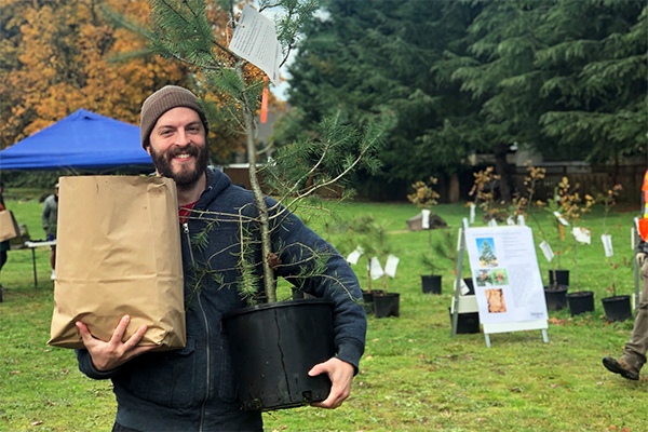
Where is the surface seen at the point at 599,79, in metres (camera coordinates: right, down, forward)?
(7.85, -3.89, 22.67)

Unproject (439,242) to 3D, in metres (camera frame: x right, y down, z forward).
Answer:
(1.54, 0.35, 10.64)

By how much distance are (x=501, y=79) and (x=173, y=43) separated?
83.0 feet

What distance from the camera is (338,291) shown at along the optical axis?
2299 mm

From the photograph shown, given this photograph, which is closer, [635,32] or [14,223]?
[14,223]

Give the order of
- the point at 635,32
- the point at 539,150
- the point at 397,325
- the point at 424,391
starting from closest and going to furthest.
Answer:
the point at 424,391, the point at 397,325, the point at 635,32, the point at 539,150

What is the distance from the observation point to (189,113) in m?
2.34

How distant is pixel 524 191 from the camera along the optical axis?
30016 mm

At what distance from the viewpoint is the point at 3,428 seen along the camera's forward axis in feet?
17.7

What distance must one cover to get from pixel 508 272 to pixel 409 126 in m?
24.5

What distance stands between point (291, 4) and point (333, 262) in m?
0.82

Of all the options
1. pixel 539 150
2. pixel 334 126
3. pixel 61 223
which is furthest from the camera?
pixel 539 150

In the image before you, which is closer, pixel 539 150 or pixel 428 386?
pixel 428 386

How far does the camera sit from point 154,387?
2211 millimetres

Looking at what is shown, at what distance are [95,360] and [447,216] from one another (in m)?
24.2

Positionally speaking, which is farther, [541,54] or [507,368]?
[541,54]

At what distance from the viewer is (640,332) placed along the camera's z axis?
242 inches

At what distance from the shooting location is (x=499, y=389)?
6152mm

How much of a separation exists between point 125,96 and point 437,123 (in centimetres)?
1347

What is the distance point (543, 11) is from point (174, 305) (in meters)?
26.8

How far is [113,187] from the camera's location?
2.02 m

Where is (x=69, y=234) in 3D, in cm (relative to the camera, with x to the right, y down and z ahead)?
(-64, 5, 201)

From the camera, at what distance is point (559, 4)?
24.3 metres
